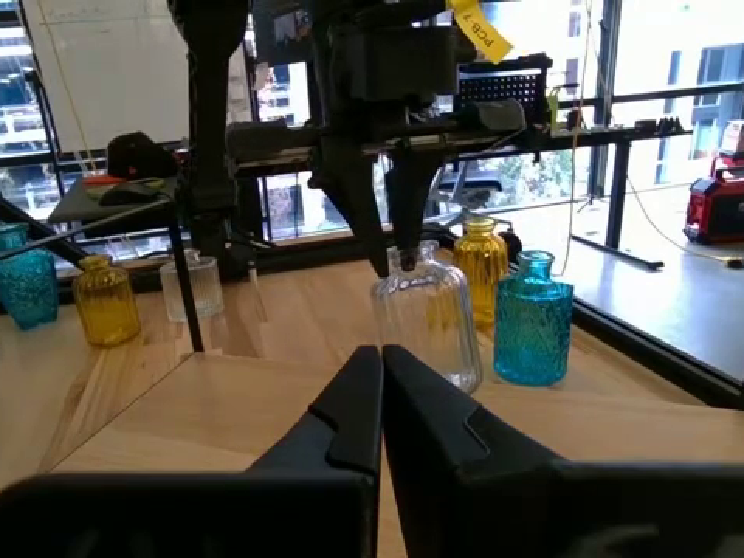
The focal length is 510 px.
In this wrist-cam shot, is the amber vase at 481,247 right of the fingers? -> Yes.
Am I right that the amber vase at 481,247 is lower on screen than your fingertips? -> No.
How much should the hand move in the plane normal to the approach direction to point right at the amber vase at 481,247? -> It's 14.3 cm to the right and 9.8 cm down.
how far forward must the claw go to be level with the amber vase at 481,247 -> 41.3 cm more.
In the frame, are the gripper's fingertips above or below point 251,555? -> The gripper's fingertips appear above point 251,555 in the frame.
